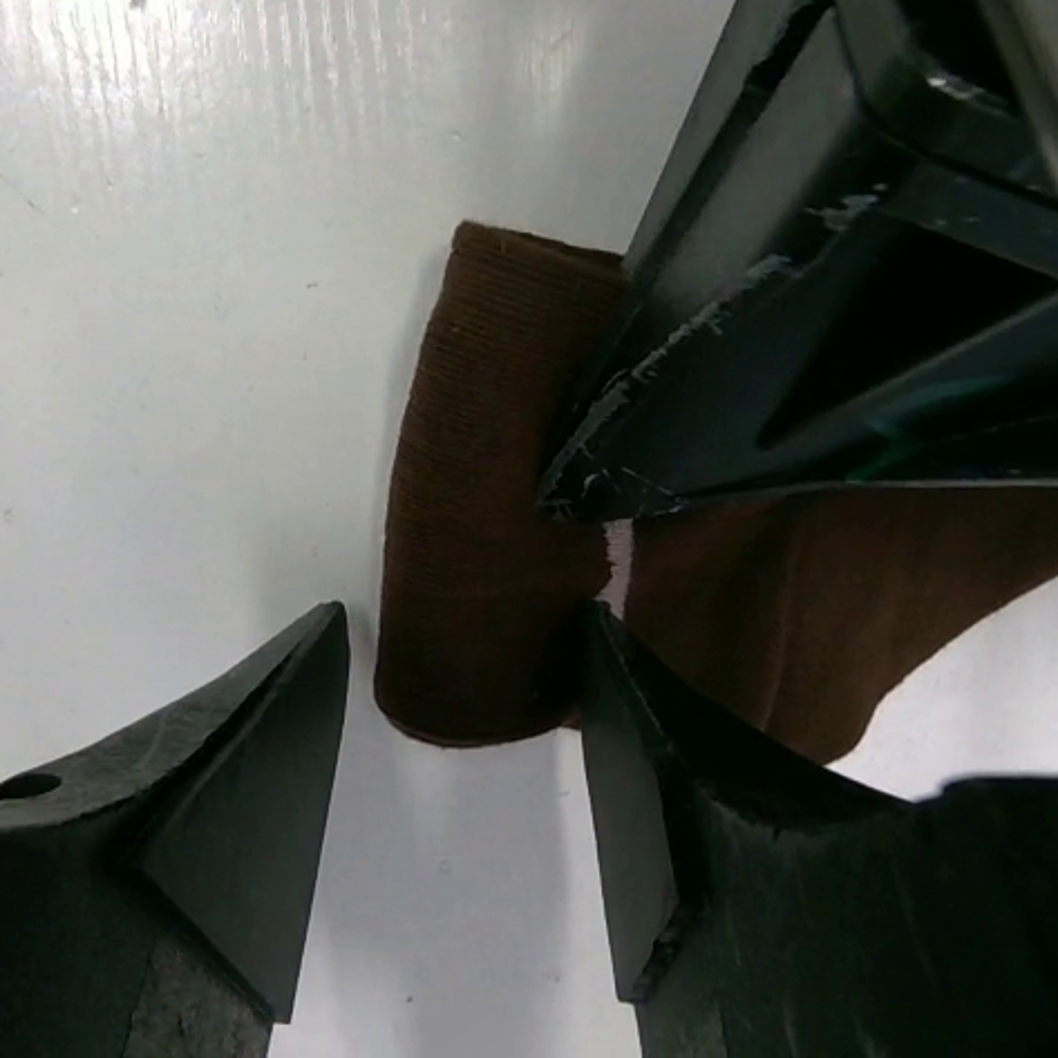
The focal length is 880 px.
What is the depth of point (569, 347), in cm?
12.6
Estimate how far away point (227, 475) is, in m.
0.147
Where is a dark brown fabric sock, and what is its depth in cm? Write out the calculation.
Pixel: (484, 575)
Edge pixels: (483, 744), (517, 233)
Span in pixels = √((517 - 483)² + (744 - 233)²) = 512 px
Real span ≈ 8.3 cm
Depth = focal length · real span / span in pixels = 880 · 8.3 / 512 = 14.3 cm
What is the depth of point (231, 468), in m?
0.146
